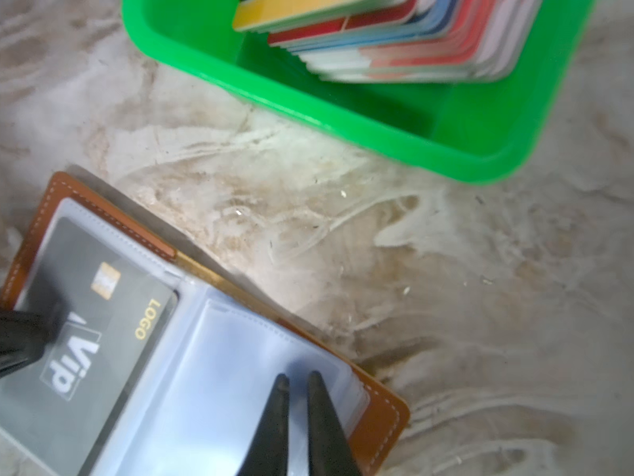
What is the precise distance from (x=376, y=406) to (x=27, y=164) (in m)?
0.164

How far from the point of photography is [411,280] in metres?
0.100

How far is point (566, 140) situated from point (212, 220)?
0.128 m

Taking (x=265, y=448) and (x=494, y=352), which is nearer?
(x=265, y=448)

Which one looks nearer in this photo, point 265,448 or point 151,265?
point 265,448

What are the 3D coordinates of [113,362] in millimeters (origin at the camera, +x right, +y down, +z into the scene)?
(-77, 44, 95)

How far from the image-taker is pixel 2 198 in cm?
10.3

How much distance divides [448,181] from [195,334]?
105 millimetres

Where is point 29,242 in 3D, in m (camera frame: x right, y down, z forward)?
(-0.115, 0.002, 0.099)

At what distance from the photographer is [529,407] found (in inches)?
3.99

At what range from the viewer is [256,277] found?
102mm

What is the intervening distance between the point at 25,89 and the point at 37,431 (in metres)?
0.129

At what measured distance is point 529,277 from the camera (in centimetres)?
9.9

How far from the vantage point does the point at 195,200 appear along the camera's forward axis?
0.101 meters

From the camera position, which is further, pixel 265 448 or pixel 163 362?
pixel 163 362

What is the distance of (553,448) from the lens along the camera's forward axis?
102 millimetres

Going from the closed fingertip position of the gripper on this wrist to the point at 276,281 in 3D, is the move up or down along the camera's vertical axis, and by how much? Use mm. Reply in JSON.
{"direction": "up", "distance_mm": 35}

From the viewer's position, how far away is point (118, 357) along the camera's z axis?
95mm

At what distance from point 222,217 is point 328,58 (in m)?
0.063

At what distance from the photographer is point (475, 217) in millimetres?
99

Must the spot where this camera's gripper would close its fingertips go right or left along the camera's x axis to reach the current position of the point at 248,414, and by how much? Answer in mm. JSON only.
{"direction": "left", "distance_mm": 20}

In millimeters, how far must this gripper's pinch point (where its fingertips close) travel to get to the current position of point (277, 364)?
11

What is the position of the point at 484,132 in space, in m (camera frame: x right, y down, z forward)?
(0.039, -0.023, 0.066)

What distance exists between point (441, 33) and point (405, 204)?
1.90 inches

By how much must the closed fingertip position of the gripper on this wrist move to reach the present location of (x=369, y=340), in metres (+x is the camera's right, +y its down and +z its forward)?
(0.025, -0.014, 0.006)
